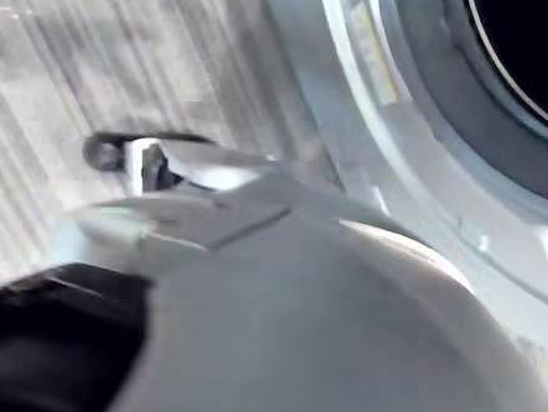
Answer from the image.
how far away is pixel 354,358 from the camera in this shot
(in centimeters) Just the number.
5.6
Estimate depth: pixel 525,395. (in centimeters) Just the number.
6.2
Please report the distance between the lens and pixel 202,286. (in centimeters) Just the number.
6.6
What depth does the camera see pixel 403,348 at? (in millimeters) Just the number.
61
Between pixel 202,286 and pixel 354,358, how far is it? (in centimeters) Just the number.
2.8
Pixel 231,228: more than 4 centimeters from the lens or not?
yes
